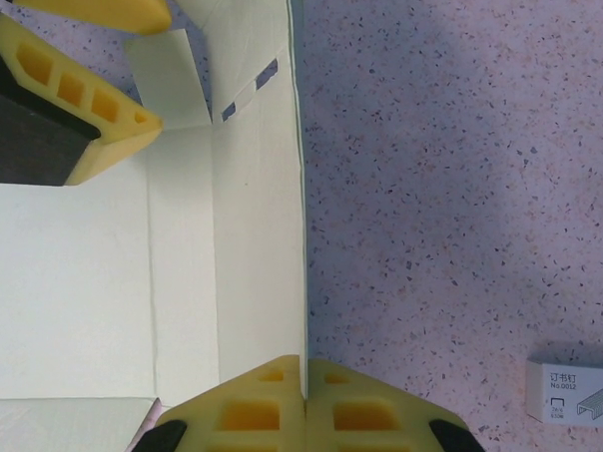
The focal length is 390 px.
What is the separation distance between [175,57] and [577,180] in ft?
0.78

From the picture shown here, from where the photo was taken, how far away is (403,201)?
232mm

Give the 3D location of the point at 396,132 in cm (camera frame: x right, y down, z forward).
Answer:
(5.8, -5.7, 23.9)

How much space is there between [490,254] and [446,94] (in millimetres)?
102

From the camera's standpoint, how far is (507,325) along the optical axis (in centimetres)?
22.2

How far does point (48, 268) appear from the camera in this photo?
222mm

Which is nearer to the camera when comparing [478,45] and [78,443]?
[78,443]

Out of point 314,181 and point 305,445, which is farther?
point 314,181

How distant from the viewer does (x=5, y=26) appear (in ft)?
0.35

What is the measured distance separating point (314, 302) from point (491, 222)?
4.53 inches

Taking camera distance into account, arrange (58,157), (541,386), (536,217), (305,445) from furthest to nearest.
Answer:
(536,217)
(541,386)
(58,157)
(305,445)

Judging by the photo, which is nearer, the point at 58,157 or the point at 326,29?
the point at 58,157

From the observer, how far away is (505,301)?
0.734 ft

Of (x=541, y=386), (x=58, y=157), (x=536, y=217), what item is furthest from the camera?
(x=536, y=217)

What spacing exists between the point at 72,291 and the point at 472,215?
236 millimetres

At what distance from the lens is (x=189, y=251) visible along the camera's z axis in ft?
0.70

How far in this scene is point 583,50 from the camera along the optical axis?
0.25 meters

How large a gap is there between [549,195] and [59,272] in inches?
11.49

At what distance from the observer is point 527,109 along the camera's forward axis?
24.2 centimetres

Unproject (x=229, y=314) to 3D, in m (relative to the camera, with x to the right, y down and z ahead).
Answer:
(-0.035, 0.043, 0.190)

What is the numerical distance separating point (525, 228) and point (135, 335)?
23.4cm

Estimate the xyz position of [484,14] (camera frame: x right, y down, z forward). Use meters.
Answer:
(0.118, -0.136, 0.252)

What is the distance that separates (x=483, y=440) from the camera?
212mm
